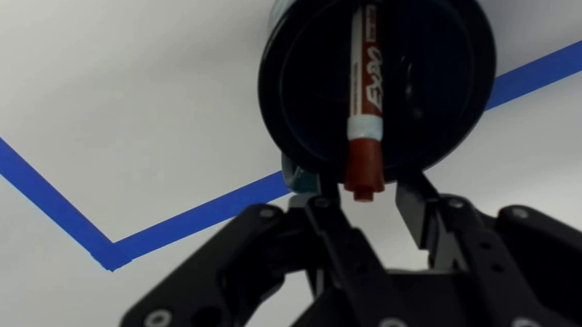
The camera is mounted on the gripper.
Would panning the wrist camera slightly right bring the cup nearer the image centre?
Answer:
Yes
What sign is the cup's horizontal offset from centre if leftward counts as positive, positive or negative?
Answer:
Negative
